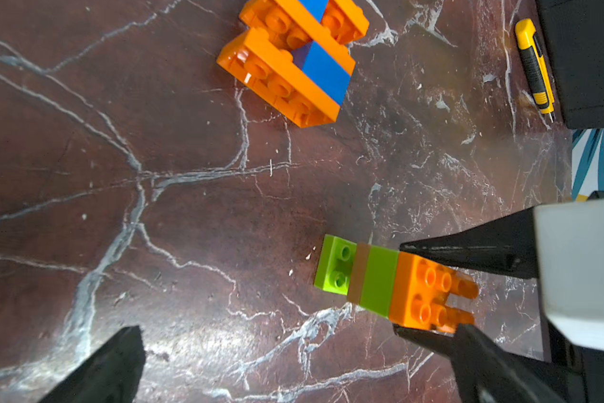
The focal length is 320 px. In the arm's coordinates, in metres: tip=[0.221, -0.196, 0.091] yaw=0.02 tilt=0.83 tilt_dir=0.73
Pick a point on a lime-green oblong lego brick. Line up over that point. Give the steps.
Lime-green oblong lego brick: at (337, 255)
Going straight down, the gripper lands at: (190, 273)
Error right in the image ≈ 0.087 m
Error up in the image ≈ -0.003 m
Image right, in the arm's axes = (cos(yaw), sin(yaw)) = (cos(0.02), sin(0.02)) = (1.000, 0.020)
Image up, in the arm's axes = (-sin(yaw), cos(yaw)) = (-0.020, 1.000)
Move = error right · image right + error up · image up = 0.087 · (1.000, 0.020) + (-0.003) · (-0.020, 1.000) = (0.087, -0.001) m
New position = tip + move = (0.221, -0.196) + (0.087, -0.001) = (0.308, -0.197) m
Distance to move = √(0.087² + (-0.001)²) = 0.087 m
Already lined up (within 0.02 m)? 0.087 ≥ 0.02, so no
